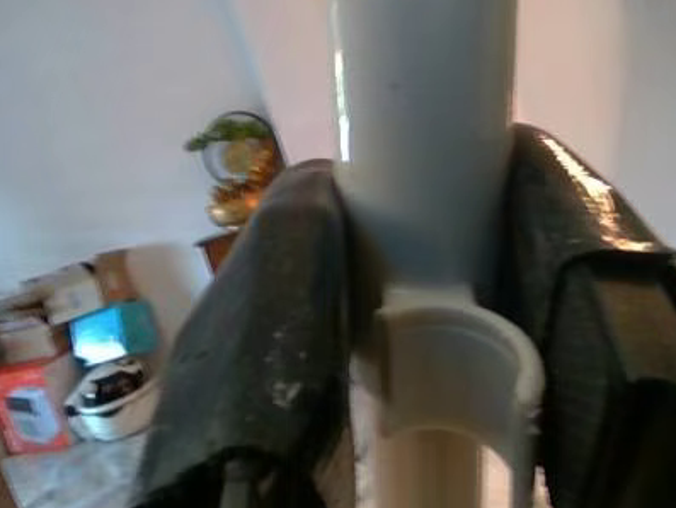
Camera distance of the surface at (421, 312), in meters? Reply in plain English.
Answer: The depth of the surface at (421, 312) is 0.073 meters.
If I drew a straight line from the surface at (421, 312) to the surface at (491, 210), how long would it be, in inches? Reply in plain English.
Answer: Between the surface at (421, 312) and the surface at (491, 210), the distance is 0.6 inches.
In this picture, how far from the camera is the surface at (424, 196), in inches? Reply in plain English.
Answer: Relative to the camera, the surface at (424, 196) sits at a depth of 3.0 inches.
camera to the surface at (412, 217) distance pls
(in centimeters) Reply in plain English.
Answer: In camera coordinates, the surface at (412, 217) has a depth of 7.7 centimeters.
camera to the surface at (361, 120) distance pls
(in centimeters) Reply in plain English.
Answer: In this image, the depth of the surface at (361, 120) is roughly 7.5 centimeters.
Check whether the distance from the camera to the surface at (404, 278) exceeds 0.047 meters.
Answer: Yep
